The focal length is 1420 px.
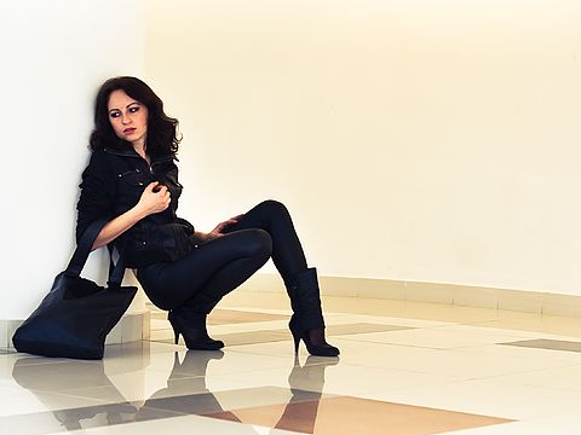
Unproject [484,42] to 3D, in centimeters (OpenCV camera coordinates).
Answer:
(124, -111, 910)

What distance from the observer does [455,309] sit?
29.4 ft

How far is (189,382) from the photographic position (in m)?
5.22

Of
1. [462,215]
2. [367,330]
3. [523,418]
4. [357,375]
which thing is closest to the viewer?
[523,418]

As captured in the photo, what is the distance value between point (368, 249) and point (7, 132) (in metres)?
4.04

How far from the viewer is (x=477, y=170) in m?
9.14

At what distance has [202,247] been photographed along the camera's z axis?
6244 mm

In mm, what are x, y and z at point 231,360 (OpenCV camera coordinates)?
(-245, 600, 5933)

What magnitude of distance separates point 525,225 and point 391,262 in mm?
1148

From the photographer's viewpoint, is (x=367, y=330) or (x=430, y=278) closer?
(x=367, y=330)

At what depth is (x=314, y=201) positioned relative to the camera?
997 cm

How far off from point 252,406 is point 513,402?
0.90 m

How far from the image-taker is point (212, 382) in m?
5.22

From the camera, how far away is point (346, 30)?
9825 mm

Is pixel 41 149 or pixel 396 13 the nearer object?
pixel 41 149

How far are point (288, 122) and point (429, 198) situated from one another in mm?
1248

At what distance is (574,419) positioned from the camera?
4.45 metres

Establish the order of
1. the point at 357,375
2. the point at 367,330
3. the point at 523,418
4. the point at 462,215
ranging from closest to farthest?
the point at 523,418 → the point at 357,375 → the point at 367,330 → the point at 462,215

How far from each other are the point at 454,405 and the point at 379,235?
5028 millimetres

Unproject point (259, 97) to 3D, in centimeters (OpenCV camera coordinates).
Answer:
(-22, -86, 1018)

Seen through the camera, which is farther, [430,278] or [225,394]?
[430,278]

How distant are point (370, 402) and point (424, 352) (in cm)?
170

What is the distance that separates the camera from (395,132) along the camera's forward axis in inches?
377
